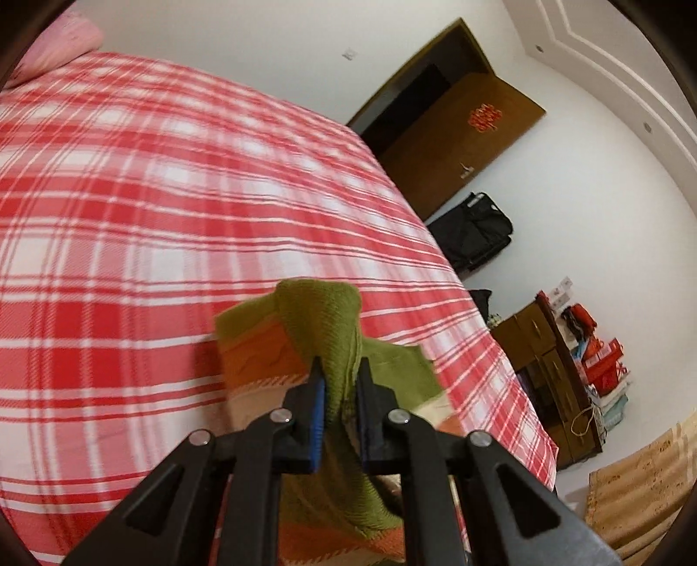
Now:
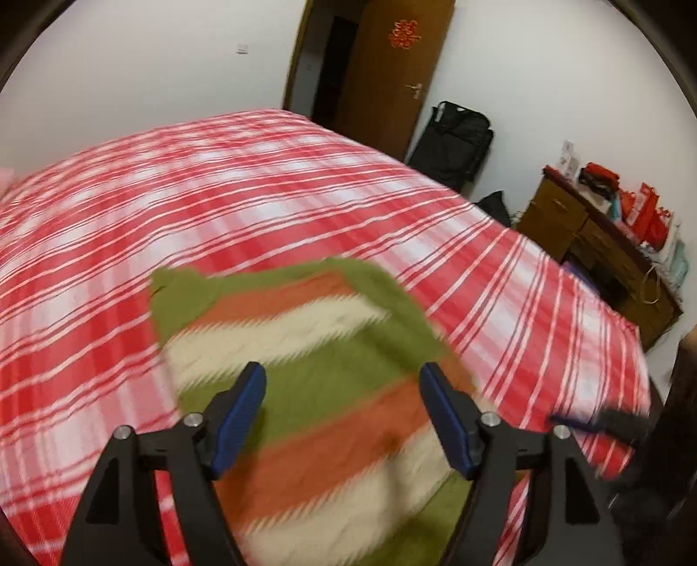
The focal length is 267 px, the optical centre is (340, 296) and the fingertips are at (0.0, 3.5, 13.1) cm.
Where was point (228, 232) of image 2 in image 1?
[346, 277]
